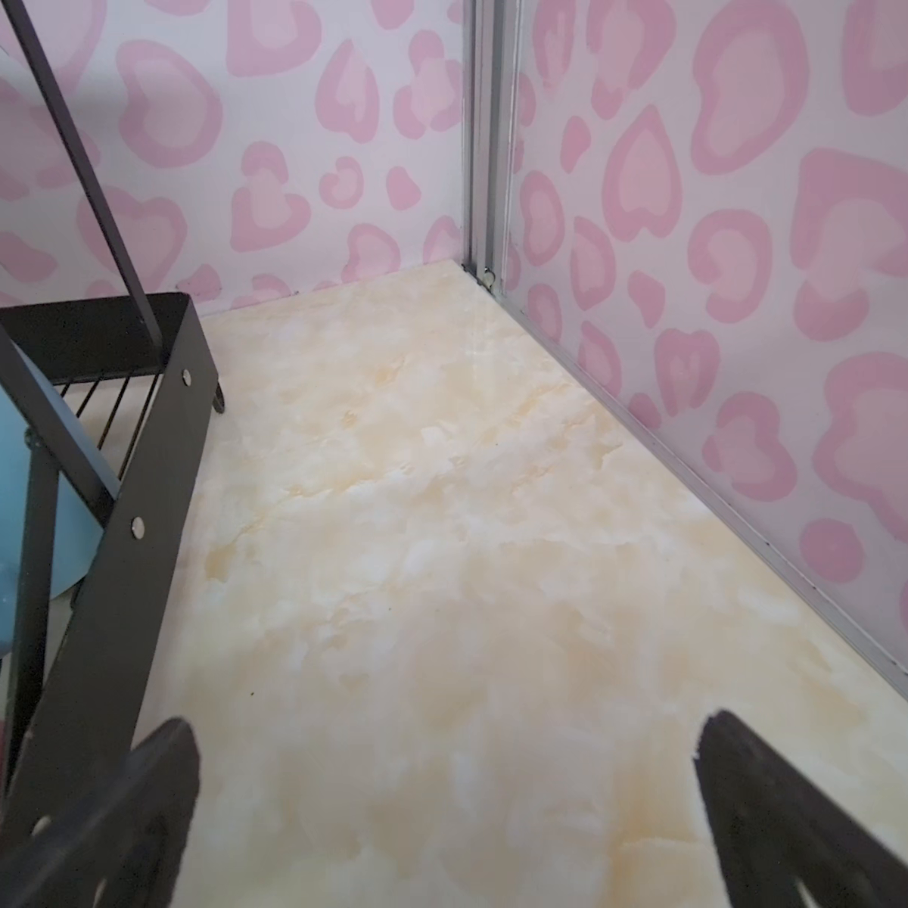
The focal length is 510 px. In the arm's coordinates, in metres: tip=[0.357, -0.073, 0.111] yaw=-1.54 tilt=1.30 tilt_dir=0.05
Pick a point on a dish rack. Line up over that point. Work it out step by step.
Dish rack: at (112, 511)
Spot straight below the gripper: (457, 878)
Offset right in the image ≈ -0.120 m
Offset up in the image ≈ 0.084 m
Image right, in the arm's axes = (cos(yaw), sin(yaw)) = (cos(-1.54), sin(-1.54)) = (0.031, -1.000)
Image up, in the arm's axes = (-sin(yaw), cos(yaw)) = (1.000, 0.031)
Move = offset right × image right + offset up × image up = -0.120 × (0.031, -1.000) + 0.084 × (1.000, 0.031) = (0.080, 0.123) m
Target = tip + move = (0.357, -0.073) + (0.080, 0.123) = (0.437, 0.050) m
Length of the move = √(0.080² + 0.123²) = 0.147 m
Lined up to begin with (within 0.02 m)? 0.147 ≥ 0.02, so no
